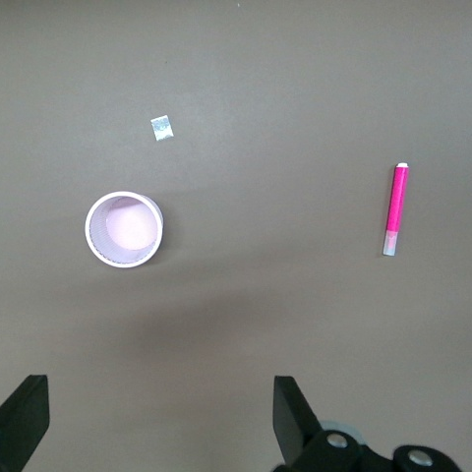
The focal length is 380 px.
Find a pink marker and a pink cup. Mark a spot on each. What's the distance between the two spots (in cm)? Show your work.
Pink marker: at (398, 206), depth ≈ 53.4 cm
Pink cup: at (124, 228), depth ≈ 53.4 cm
Gap across the image ≈ 38.7 cm
Depth gap = 53.4 − 53.4 = 0.0 cm
Straight-line distance = √(gap across the image² + depth gap²) = √(38.7² + 0.0²) = 38.7 cm
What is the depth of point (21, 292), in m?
0.55
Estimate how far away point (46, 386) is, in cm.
15.6
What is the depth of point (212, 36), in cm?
50.3
